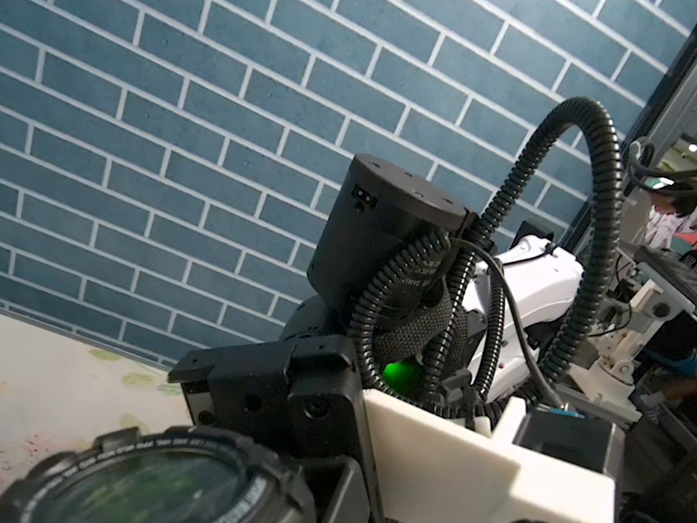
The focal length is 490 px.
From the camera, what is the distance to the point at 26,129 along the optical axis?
59.8cm

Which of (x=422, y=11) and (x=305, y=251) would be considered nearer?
(x=422, y=11)

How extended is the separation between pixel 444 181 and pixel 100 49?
42.7 cm

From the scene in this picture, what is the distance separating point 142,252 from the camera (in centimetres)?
65.5

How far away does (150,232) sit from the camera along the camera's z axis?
646 millimetres

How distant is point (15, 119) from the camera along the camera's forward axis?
1.946ft

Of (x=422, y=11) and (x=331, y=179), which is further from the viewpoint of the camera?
(x=331, y=179)

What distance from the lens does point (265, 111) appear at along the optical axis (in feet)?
1.961

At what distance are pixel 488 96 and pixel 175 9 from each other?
1.204ft

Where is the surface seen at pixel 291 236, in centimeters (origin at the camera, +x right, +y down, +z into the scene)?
(-7.8, -2.7, 65.5)

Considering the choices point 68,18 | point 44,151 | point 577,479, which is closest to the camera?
point 577,479

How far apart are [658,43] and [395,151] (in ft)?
1.077

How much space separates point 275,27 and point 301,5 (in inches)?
1.44

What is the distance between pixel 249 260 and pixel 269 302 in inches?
2.56

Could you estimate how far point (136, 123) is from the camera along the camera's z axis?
0.598m

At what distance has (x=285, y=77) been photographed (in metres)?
0.584

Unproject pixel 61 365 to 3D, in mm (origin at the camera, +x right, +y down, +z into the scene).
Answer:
(-345, 119, 582)

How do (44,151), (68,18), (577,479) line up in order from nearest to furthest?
(577,479) < (68,18) < (44,151)

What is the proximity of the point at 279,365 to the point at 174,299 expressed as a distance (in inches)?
22.42

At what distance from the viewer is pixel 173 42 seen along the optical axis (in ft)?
1.867

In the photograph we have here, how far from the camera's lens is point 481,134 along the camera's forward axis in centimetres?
61.6

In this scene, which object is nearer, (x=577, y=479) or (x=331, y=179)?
(x=577, y=479)

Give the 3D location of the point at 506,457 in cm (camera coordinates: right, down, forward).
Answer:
(4.7, 5.6, 14.1)
